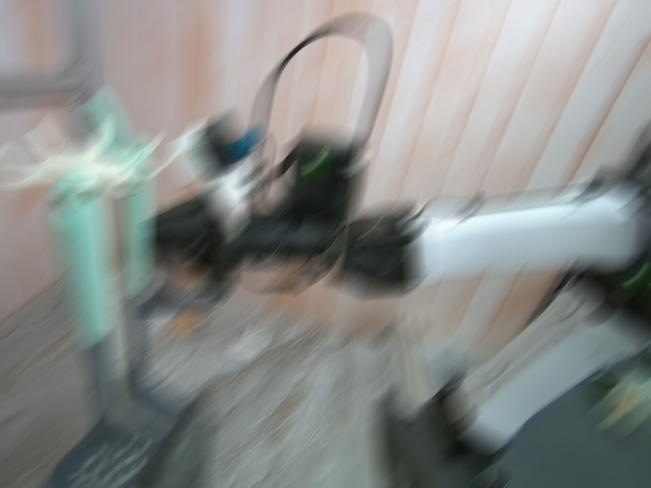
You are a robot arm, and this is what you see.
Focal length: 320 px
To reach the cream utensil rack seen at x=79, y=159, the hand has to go left.
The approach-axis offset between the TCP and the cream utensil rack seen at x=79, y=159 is 12.4 cm.
